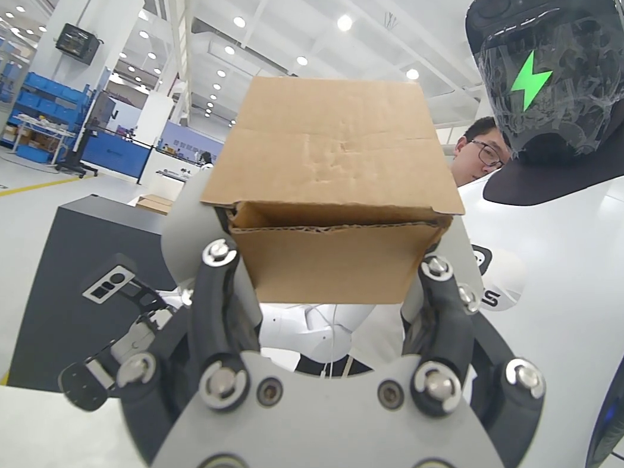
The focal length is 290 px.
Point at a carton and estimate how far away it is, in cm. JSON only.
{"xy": [329, 187], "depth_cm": 9.6}
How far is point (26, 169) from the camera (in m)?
4.342
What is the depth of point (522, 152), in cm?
34.2
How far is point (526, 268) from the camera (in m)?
0.248
